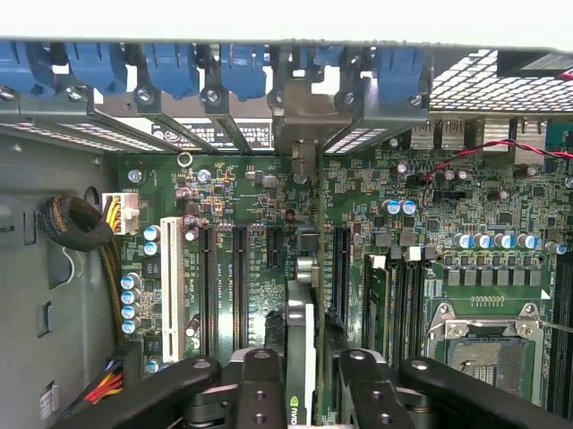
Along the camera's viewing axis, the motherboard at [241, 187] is 21.5 centimetres out.
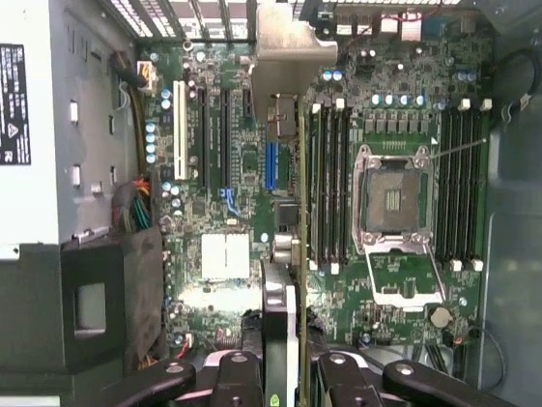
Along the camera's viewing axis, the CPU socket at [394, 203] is 36.0 centimetres out.
